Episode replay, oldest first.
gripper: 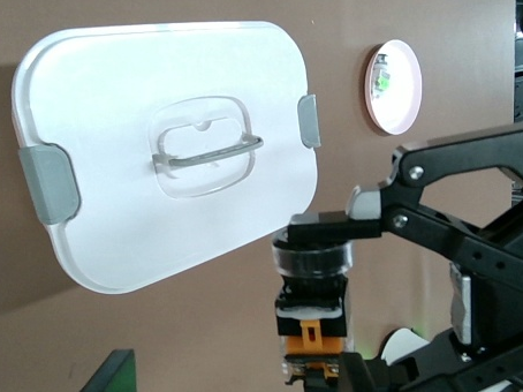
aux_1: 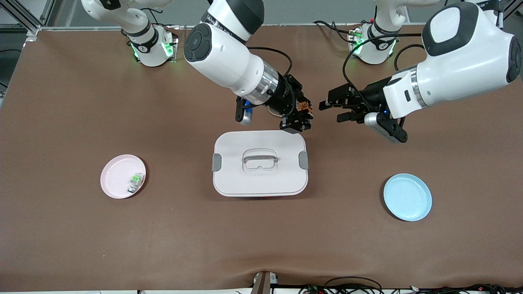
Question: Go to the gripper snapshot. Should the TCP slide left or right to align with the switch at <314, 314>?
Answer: right

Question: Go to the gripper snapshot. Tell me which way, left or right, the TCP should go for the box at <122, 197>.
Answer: left

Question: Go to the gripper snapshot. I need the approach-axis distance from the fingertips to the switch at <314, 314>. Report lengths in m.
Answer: 0.019

